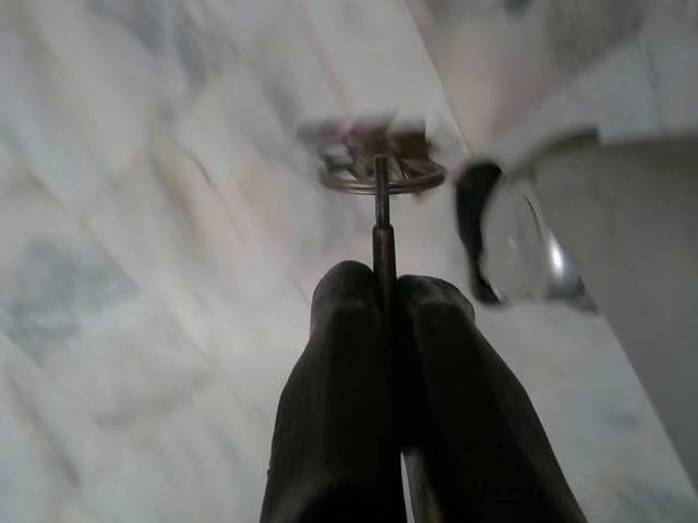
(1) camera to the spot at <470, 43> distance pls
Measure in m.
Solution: 0.568m
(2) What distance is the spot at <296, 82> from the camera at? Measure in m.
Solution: 0.607m
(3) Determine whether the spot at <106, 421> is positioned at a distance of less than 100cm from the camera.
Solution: Yes
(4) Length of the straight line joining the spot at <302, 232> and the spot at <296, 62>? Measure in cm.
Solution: 23.5cm
